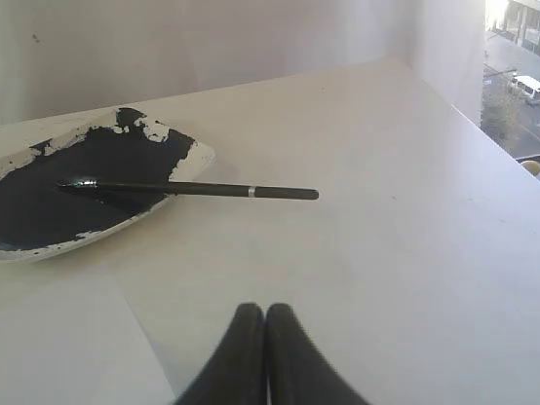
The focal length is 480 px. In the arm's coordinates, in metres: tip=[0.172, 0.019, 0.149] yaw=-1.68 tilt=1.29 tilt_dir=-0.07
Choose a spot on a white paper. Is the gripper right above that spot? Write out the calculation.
White paper: at (33, 361)
Going straight down, the gripper lands: below the picture
Error right in the picture ≈ -0.176 m
Error up in the picture ≈ 0.134 m
Picture right, in the arm's axes = (cos(yaw), sin(yaw)) = (cos(-1.68), sin(-1.68)) = (-0.109, -0.994)
Picture up, in the arm's axes = (-sin(yaw), cos(yaw)) = (0.994, -0.109)
Move = error right * picture right + error up * picture up = -0.176 * (-0.109, -0.994) + 0.134 * (0.994, -0.109) = (0.152, 0.160) m
New position = tip + move = (0.172, 0.019) + (0.152, 0.160) = (0.324, 0.179) m
Distance to move = sqrt(0.152^2 + 0.160^2) = 0.221 m
Lined up (within 0.02 m)? 0.221 >= 0.02, so no
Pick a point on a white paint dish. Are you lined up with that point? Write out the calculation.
White paint dish: at (189, 155)
Going straight down, the gripper lands: below the picture
Error right in the picture ≈ -0.092 m
Error up in the picture ≈ 0.388 m
Picture right, in the arm's axes = (cos(yaw), sin(yaw)) = (cos(-1.68), sin(-1.68)) = (-0.109, -0.994)
Picture up, in the arm's axes = (-sin(yaw), cos(yaw)) = (0.994, -0.109)
Move = error right * picture right + error up * picture up = -0.092 * (-0.109, -0.994) + 0.388 * (0.994, -0.109) = (0.396, 0.049) m
New position = tip + move = (0.172, 0.019) + (0.396, 0.049) = (0.568, 0.068) m
Distance to move = sqrt(0.396^2 + 0.049^2) = 0.399 m
Lined up (within 0.02 m)? 0.399 >= 0.02, so no
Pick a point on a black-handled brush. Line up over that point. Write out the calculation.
Black-handled brush: at (200, 190)
Going straight down, the gripper lands: below the picture
Error right in the picture ≈ -0.066 m
Error up in the picture ≈ 0.282 m
Picture right, in the arm's axes = (cos(yaw), sin(yaw)) = (cos(-1.68), sin(-1.68)) = (-0.109, -0.994)
Picture up, in the arm's axes = (-sin(yaw), cos(yaw)) = (0.994, -0.109)
Move = error right * picture right + error up * picture up = -0.066 * (-0.109, -0.994) + 0.282 * (0.994, -0.109) = (0.288, 0.035) m
New position = tip + move = (0.172, 0.019) + (0.288, 0.035) = (0.460, 0.054) m
Distance to move = sqrt(0.288^2 + 0.035^2) = 0.290 m
Lined up to begin with (within 0.02 m)? 0.290 >= 0.02, so no
